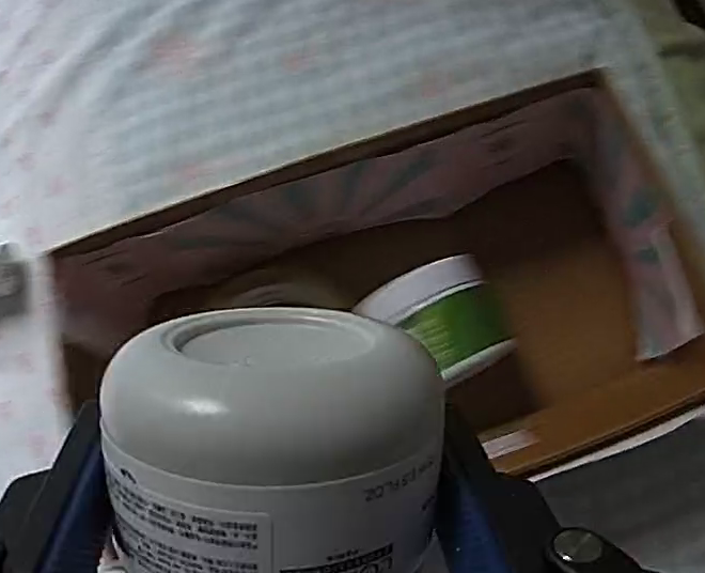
depth of the spot at pixel <562, 478>
[mm]
Answer:
341
Which is nearer in depth, the spot at pixel <224, 213> or the spot at pixel <25, 31>?
Answer:
spot at pixel <224, 213>
What's the depth to the spot at pixel <485, 264> in mm?
Answer:
375
How far is it from the spot at pixel <25, 31> over to the spot at pixel <224, 213> in mm?
Answer:
288
Find the depth of the spot at pixel <486, 388>. [mm]
Answer:
360
